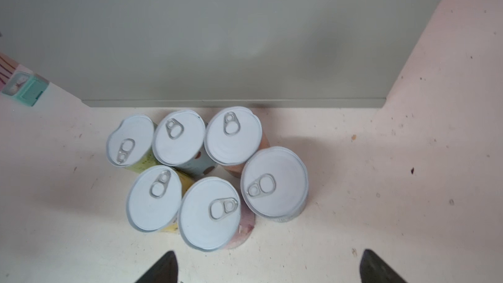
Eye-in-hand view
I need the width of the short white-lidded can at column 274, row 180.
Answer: 75mm
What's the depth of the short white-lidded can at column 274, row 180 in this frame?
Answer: 229mm
